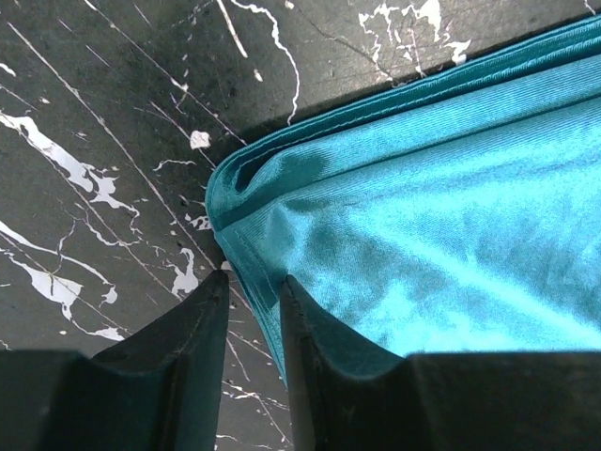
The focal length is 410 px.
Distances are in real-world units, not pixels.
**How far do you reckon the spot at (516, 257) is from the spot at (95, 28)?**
Roughly 16.4 cm.

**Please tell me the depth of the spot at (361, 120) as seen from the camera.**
Roughly 13.1 cm.

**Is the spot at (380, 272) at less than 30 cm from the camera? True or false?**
True.

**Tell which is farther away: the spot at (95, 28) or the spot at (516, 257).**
The spot at (516, 257).

